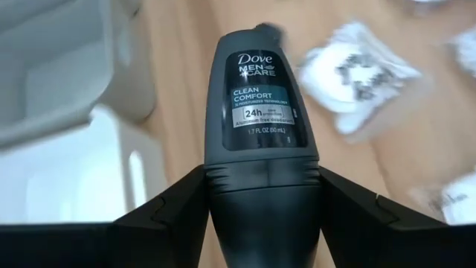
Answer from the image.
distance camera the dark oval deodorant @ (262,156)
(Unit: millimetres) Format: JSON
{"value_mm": 85}
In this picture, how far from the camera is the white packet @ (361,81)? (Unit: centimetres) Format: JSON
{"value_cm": 21.1}
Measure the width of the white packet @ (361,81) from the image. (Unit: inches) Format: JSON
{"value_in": 3.8}
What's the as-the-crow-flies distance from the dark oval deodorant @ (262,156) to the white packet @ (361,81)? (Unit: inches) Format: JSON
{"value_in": 6.7}
